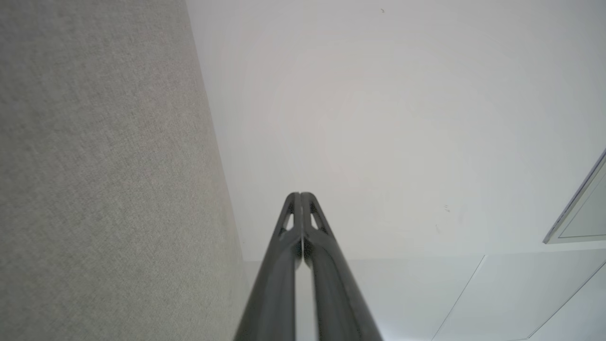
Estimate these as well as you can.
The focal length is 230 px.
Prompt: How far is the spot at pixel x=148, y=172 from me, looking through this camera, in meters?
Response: around 0.215 meters

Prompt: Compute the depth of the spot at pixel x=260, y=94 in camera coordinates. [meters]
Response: around 0.553 meters

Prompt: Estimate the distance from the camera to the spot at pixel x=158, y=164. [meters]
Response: around 0.230 meters

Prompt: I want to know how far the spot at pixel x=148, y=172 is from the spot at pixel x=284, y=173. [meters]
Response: around 0.452 meters

